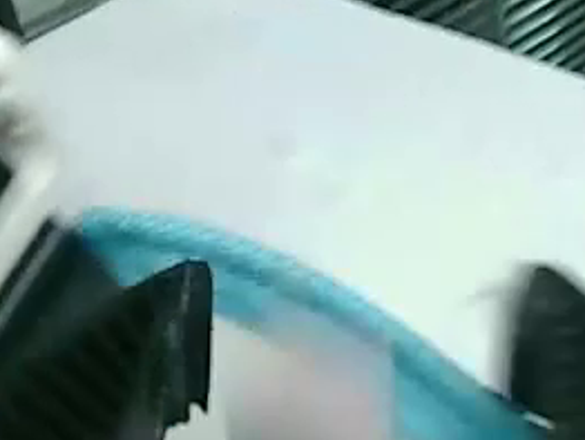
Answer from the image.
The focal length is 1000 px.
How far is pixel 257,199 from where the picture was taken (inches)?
around 19.4 inches
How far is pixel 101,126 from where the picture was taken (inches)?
around 22.1 inches
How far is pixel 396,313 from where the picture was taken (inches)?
around 16.5 inches
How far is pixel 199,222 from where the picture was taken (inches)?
around 19.1 inches
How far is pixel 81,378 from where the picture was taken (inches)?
around 4.3 inches
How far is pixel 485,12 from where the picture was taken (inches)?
around 41.3 inches
